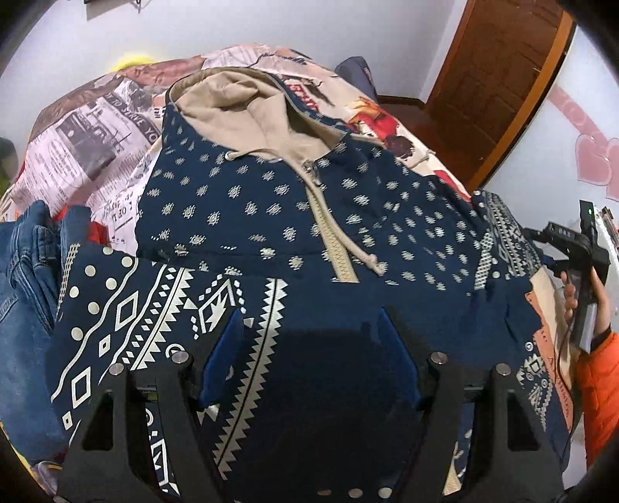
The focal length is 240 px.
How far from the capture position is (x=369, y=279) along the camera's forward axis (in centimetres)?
17.8

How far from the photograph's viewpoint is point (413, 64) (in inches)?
49.75

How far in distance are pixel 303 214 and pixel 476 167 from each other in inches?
70.48

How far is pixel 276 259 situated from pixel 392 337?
99 mm

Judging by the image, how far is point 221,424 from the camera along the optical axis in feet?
0.30

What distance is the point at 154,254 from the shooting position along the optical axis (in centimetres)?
14.8

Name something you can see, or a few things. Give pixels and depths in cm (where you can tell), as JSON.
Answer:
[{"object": "door", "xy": [488, 77]}, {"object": "navy patterned zip hoodie", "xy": [348, 217], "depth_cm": 20.0}, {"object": "printed bedspread", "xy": [97, 132]}]

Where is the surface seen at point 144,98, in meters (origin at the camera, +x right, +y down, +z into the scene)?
(-0.304, -0.276, 0.289)

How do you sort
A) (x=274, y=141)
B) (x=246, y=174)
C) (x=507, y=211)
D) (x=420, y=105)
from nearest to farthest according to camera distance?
(x=246, y=174) → (x=274, y=141) → (x=507, y=211) → (x=420, y=105)

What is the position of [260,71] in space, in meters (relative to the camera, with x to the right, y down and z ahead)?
(-0.069, -0.249, 0.258)

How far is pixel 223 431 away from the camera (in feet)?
0.30

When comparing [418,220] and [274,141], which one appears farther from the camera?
[418,220]

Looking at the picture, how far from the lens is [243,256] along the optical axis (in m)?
0.16

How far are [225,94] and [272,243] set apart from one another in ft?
0.77

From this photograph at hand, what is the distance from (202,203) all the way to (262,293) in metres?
0.09

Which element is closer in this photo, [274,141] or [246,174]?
[246,174]

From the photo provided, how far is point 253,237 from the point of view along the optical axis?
17.0 cm

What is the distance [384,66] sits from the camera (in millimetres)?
1237
